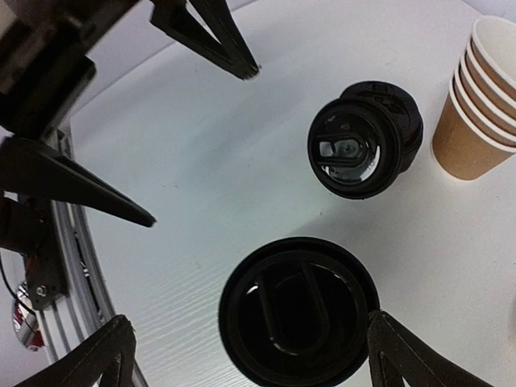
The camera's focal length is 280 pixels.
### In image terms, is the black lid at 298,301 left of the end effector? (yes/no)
No.

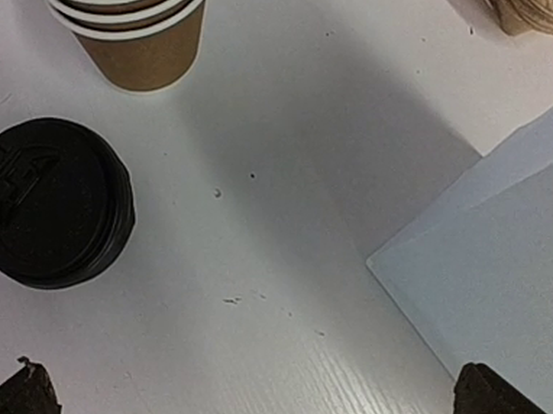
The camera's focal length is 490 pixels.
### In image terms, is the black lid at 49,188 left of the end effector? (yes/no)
Yes.

